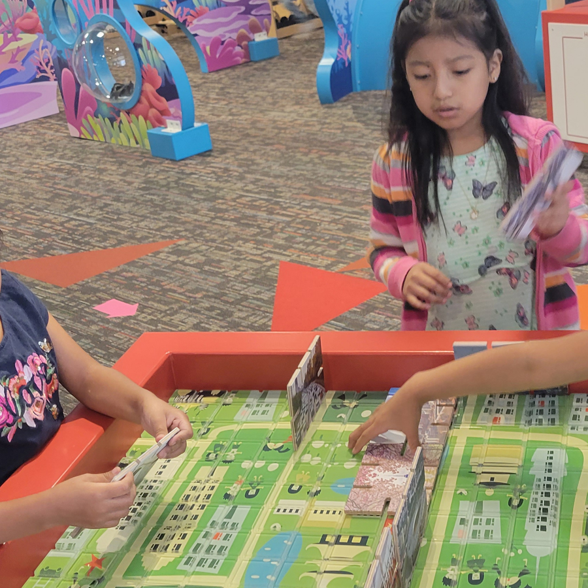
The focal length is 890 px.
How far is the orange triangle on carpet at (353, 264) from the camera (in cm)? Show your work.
Edge pixels: (338, 270), (369, 264)
Real size ≈ 9.5 cm
Size in pixels = sqrt((369 - 338)^2 + (270 - 264)^2) = 32 px
Distance from the camera = focal length * real size / size in pixels = 890 * 9.5 / 32 = 264.2 cm
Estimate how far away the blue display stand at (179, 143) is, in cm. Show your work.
Edge pixels: (150, 146), (211, 139)
Real size ≈ 27.6 cm
Size in pixels = sqrt((211 - 150)^2 + (146 - 139)^2) = 61 px
Distance from the camera = focal length * real size / size in pixels = 890 * 27.6 / 61 = 402.7 cm
